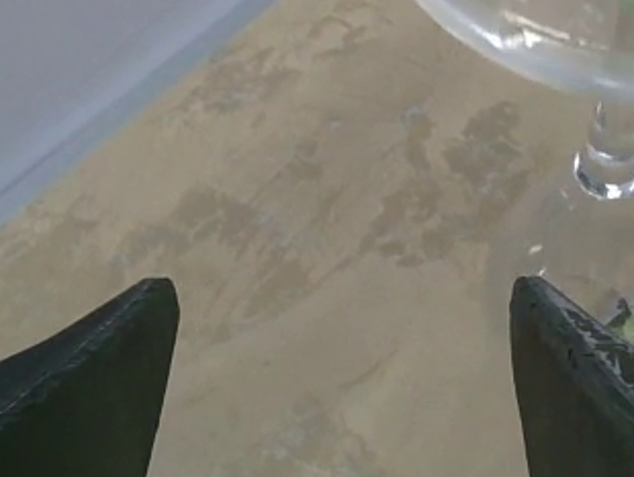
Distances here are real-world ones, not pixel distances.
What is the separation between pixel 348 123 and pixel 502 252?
129mm

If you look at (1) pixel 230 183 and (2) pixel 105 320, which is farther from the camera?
(1) pixel 230 183

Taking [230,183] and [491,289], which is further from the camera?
[230,183]

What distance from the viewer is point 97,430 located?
0.11 meters

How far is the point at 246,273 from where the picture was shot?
18.03 inches

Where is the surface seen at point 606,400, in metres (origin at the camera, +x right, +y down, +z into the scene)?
(0.033, 0.018, 0.089)

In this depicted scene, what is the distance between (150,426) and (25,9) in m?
0.39

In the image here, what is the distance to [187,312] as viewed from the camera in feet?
1.49

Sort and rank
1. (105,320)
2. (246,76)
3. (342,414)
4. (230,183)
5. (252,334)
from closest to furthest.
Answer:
(105,320), (342,414), (252,334), (230,183), (246,76)

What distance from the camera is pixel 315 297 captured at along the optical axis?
0.44m

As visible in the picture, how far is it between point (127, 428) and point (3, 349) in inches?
14.59

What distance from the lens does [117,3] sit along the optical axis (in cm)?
50.9

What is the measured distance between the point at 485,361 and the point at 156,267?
0.19 m

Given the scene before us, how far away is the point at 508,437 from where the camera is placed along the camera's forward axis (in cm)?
38.9

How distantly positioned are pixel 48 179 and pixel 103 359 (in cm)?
43.2

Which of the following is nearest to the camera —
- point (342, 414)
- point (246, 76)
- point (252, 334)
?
point (342, 414)

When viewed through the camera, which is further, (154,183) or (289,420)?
(154,183)

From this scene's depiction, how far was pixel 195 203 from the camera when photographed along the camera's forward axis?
486mm

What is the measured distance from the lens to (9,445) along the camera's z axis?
0.283ft

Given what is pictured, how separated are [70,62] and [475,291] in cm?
29.3

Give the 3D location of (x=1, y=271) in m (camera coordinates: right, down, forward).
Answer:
(-0.185, 0.018, 0.489)

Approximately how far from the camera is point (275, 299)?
0.45 metres

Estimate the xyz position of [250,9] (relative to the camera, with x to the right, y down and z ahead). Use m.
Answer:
(-0.047, -0.162, 0.556)
